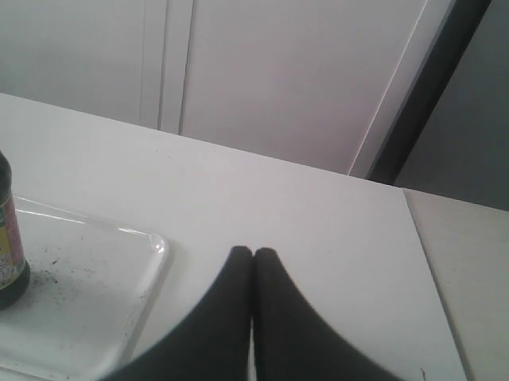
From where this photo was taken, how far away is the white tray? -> Roughly 43.5 centimeters.
